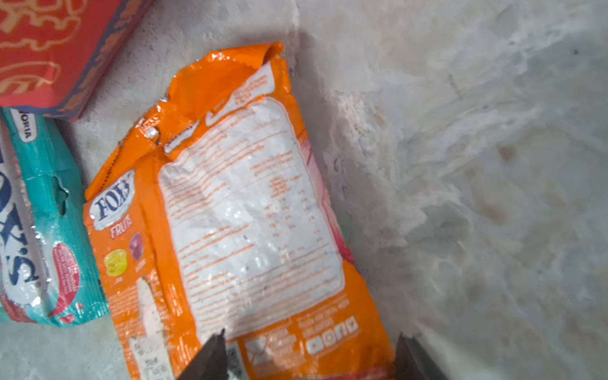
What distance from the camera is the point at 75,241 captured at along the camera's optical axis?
163 millimetres

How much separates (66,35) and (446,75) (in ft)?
0.38

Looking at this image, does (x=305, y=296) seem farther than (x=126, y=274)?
No

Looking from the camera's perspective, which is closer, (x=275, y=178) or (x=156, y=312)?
(x=275, y=178)

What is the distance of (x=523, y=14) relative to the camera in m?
0.08

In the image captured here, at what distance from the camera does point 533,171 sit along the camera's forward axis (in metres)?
0.09

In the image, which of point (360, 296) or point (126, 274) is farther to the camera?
point (126, 274)

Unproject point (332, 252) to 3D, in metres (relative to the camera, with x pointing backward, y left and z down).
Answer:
(-0.094, -0.009, 0.017)

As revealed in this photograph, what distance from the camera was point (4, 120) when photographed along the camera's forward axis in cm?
15.9

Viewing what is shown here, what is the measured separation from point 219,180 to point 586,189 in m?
0.11

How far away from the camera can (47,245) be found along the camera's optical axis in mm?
164

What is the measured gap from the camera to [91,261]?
0.17 metres

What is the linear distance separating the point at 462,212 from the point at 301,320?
0.194 ft

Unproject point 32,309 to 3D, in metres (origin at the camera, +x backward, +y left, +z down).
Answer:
(-0.167, 0.140, 0.058)

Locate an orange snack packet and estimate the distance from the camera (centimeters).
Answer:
(247,225), 9.9 centimeters

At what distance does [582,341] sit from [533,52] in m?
0.08

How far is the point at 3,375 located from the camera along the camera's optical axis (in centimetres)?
23.7

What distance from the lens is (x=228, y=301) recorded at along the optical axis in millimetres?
101
